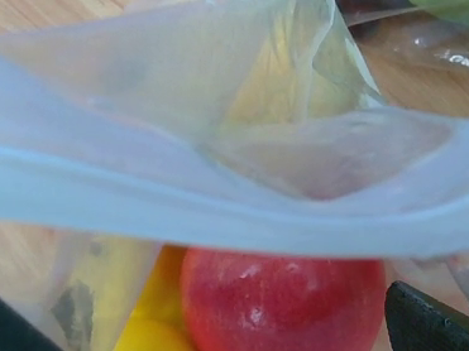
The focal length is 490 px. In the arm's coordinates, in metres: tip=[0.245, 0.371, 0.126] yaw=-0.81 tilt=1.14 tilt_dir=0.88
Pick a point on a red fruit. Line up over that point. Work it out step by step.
Red fruit: pixel (286, 326)
Going straight down, the gripper lands at: (257, 310)
Offset right in the image: about 0.009 m
Offset up in the image: about -0.006 m
Image right, in the arm's axes = (cos(yaw), sin(yaw)) = (cos(-0.81), sin(-0.81)) = (0.689, -0.724)
Image up, in the arm's axes = (-sin(yaw), cos(yaw)) = (0.724, 0.689)
Move = offset right * image right + offset up * image up = 0.009 * (0.689, -0.724) + (-0.006) * (0.724, 0.689) = (0.002, -0.011) m
Target = tip + move = (0.245, 0.371) + (0.002, -0.011) = (0.247, 0.360) m
Length of the move = sqrt(0.002^2 + (-0.011)^2) = 0.011 m
Already lined up (within 0.02 m)? 0.011 < 0.02, so yes
